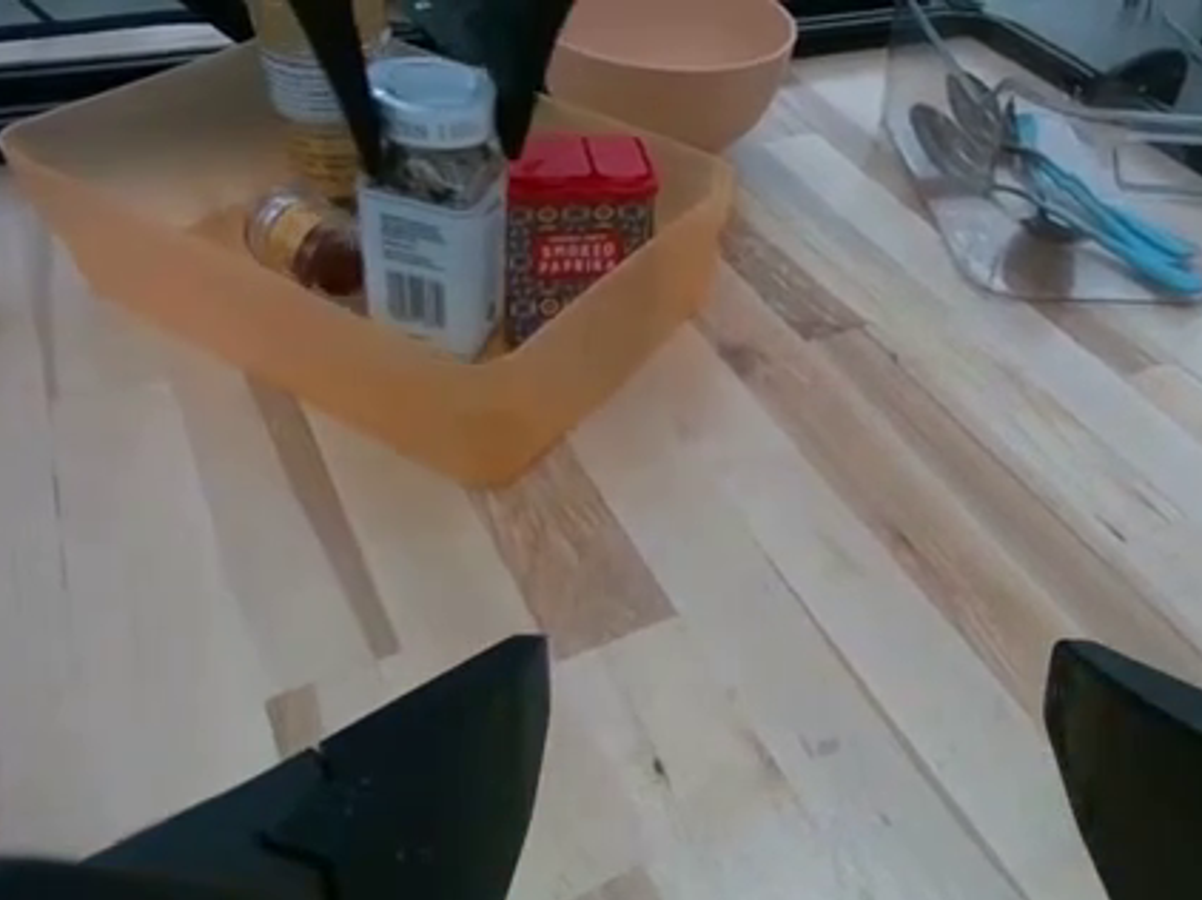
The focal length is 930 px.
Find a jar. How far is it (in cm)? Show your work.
Location: (434, 203)
Opposite edges: (359, 205), (502, 209)
Span in the image = sqrt((502 - 359)**2 + (209 - 205)**2) = 143 px
Physical span ~ 4.9 cm
Distance from the camera = focal length * physical span / span in the image = 930 * 4.9 / 143 = 31.9 cm
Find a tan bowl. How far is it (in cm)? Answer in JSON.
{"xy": [710, 44], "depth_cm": 54.6}
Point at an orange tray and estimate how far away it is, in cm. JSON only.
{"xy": [149, 160], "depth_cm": 44.1}
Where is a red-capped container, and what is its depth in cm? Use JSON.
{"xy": [585, 180], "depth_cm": 36.5}
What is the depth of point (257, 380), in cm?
39.0
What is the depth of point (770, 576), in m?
0.35
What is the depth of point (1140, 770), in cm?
8.7
